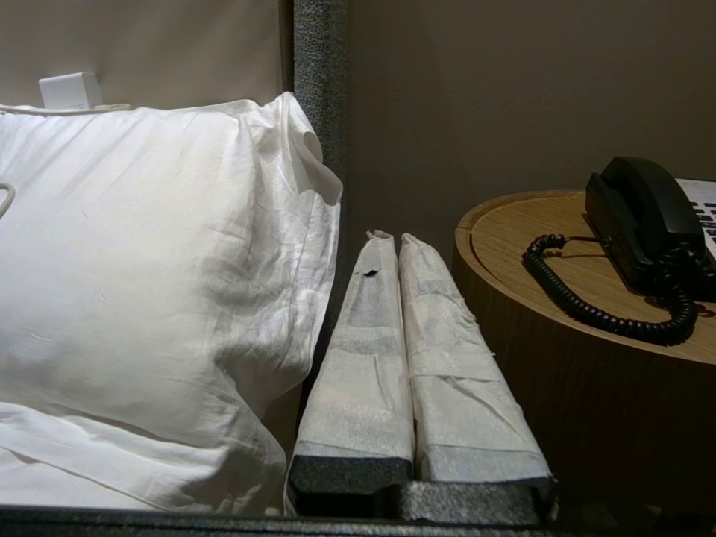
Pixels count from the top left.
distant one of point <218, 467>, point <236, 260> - Point <236, 260>
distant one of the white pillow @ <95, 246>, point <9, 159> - Point <9, 159>
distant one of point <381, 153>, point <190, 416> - Point <381, 153>
